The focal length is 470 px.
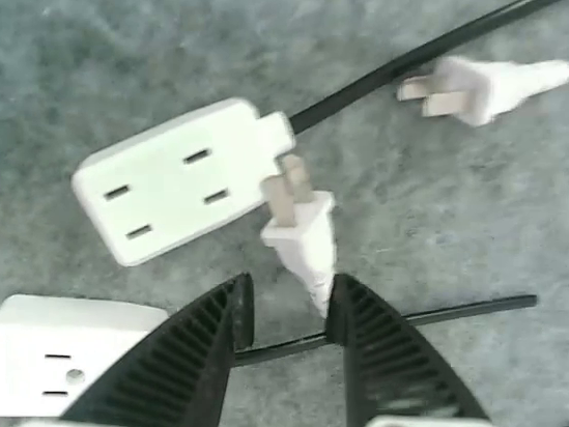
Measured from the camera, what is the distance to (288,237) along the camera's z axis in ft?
0.418

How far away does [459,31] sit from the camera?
0.134 meters

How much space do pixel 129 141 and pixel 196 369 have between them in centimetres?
6.4

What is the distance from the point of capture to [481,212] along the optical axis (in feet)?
0.514

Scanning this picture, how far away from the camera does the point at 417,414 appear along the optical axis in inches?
3.07

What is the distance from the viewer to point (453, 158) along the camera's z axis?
0.486ft

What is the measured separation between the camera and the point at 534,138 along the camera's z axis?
15.1 cm

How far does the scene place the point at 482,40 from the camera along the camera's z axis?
5.44 inches

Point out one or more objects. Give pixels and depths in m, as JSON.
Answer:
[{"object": "carpet", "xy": [59, 36], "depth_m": 0.122}, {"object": "outlet strip", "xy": [173, 186], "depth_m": 0.123}]

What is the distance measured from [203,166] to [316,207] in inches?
1.33

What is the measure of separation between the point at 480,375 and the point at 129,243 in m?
0.141

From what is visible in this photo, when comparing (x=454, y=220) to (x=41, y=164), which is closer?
(x=41, y=164)

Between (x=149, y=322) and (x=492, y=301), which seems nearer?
(x=149, y=322)

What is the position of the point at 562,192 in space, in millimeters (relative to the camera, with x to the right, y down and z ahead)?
(95, -7, 160)

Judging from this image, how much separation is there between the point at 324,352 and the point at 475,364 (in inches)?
2.29

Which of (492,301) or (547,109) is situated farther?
(492,301)

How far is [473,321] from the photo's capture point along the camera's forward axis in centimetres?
17.2

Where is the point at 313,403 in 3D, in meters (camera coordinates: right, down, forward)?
(0.011, 0.072, 0.180)
